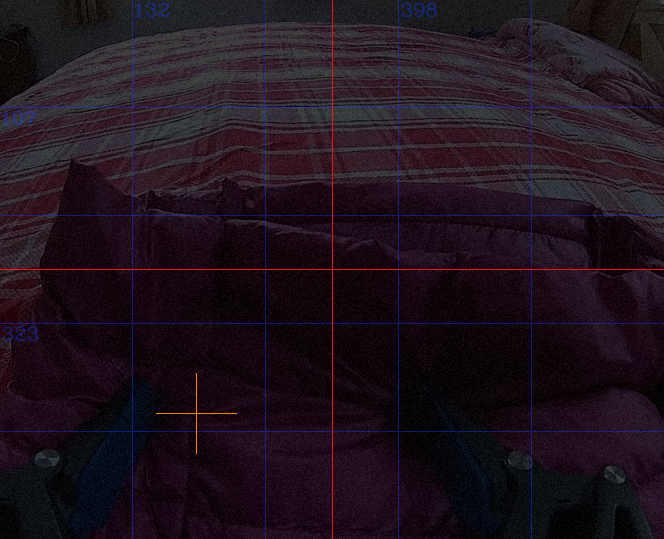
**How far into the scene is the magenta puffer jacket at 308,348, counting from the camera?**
12.0 centimetres

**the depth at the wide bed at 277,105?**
35.4 centimetres

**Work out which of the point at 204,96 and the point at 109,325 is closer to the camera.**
the point at 109,325

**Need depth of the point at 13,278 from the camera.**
16.4 centimetres

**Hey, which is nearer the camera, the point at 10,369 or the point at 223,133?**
the point at 10,369

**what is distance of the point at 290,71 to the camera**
47.1 centimetres

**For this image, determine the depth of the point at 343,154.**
27.5 centimetres

